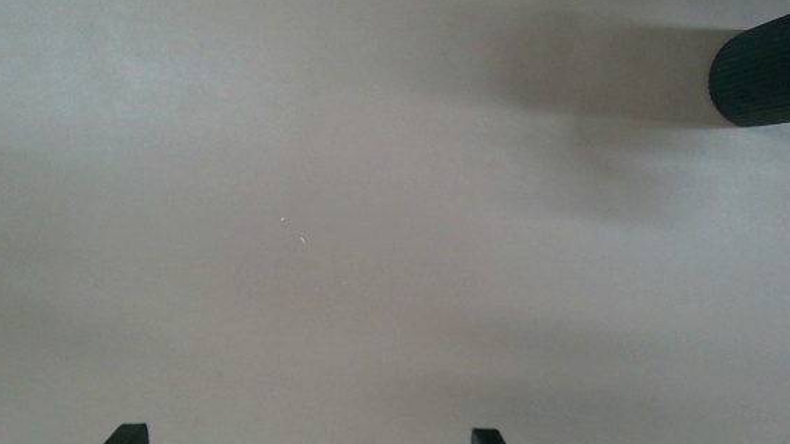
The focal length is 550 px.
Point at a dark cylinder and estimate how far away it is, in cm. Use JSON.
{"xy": [753, 77], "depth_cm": 46.9}
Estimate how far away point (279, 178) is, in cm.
55.6
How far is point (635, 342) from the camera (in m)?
0.577
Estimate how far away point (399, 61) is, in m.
0.541
